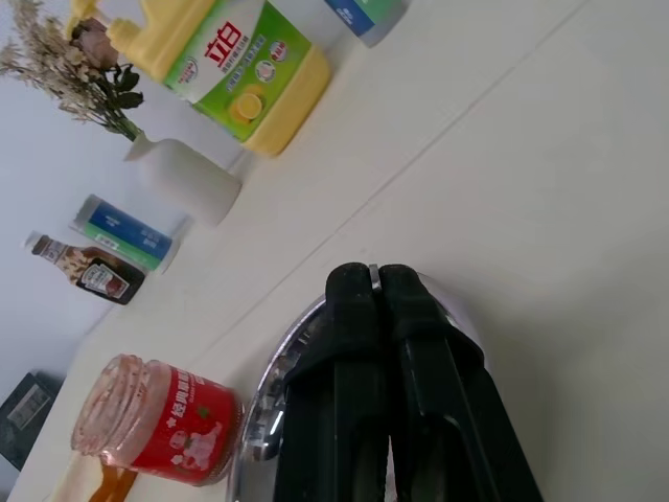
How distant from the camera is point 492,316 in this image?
16.5cm

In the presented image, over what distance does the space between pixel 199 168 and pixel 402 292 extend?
0.524 m

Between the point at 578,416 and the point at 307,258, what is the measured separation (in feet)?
0.728

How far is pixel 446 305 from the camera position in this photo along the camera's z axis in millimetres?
134

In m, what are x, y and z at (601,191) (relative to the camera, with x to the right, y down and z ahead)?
(0.107, -0.023, 0.159)

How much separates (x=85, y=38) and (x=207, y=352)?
39.5 centimetres

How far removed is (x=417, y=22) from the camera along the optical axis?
0.406m

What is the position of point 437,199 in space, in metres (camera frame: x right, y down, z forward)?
(0.063, -0.029, 0.235)

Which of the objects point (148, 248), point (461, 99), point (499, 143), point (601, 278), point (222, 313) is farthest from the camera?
point (148, 248)

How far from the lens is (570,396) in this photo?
12.9cm

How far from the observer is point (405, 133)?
1.007ft

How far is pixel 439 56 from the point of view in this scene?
1.080 feet

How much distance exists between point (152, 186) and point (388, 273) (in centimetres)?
53.2

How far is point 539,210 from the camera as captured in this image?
0.176 m

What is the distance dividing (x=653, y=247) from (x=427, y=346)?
0.382ft

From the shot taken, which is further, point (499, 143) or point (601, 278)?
point (499, 143)

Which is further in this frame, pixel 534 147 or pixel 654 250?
pixel 534 147

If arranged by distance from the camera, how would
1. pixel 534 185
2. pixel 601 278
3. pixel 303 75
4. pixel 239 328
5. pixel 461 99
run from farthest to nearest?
pixel 303 75 → pixel 239 328 → pixel 461 99 → pixel 534 185 → pixel 601 278

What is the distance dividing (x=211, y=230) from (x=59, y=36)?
287 millimetres

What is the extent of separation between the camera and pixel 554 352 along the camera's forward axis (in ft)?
0.458

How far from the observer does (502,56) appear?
0.262m

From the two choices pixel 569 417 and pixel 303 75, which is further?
pixel 303 75

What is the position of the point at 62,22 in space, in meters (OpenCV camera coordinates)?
(-0.299, -0.256, 0.455)
